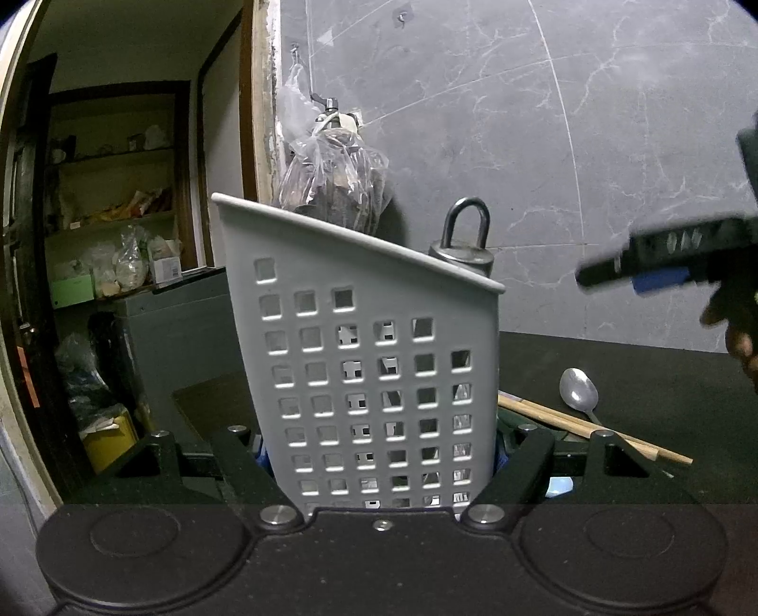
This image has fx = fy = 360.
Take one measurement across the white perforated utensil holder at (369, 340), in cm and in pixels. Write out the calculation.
True size ≈ 6.7 cm
Edges: (242, 352), (498, 368)
Size in pixels = √((498 - 242)² + (368 - 352)²) = 256 px
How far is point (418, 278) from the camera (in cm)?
8.2
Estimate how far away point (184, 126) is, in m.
1.51
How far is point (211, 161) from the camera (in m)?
1.46
